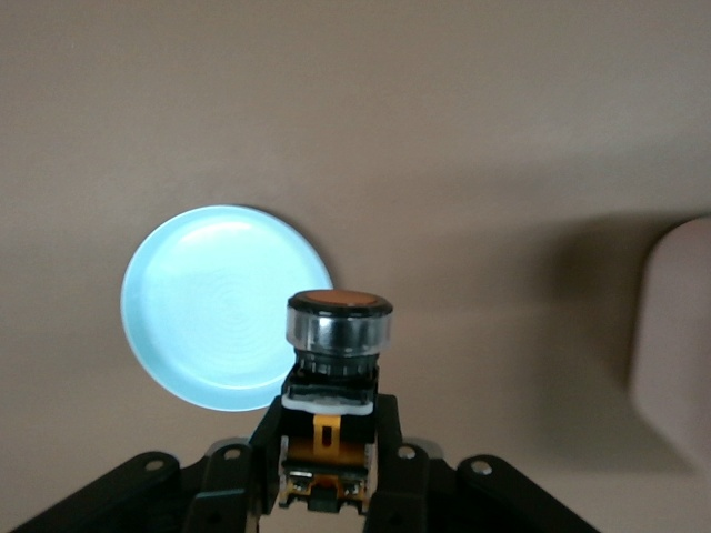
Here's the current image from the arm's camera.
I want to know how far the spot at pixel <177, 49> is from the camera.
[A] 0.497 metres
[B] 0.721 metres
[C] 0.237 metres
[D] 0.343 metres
[D] 0.343 metres
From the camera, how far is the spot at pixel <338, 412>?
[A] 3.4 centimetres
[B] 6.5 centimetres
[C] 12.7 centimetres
[C] 12.7 centimetres
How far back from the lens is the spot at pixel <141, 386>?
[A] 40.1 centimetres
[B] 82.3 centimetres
[A] 40.1 centimetres
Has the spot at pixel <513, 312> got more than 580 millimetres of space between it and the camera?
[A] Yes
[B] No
[B] No
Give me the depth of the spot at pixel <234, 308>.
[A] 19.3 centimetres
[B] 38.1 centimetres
[B] 38.1 centimetres
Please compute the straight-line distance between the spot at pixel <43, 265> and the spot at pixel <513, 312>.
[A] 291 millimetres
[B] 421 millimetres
[B] 421 millimetres
